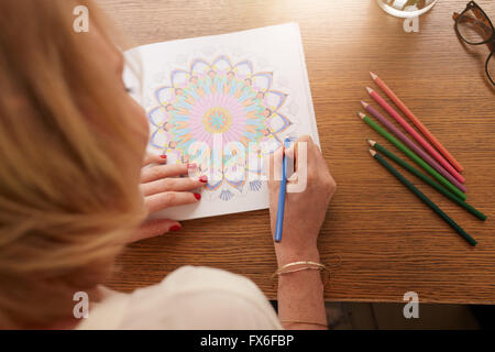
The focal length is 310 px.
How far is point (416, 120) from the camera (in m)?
0.584
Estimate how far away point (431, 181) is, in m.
0.549
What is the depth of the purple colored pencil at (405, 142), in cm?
56.7
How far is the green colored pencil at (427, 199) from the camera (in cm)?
54.1
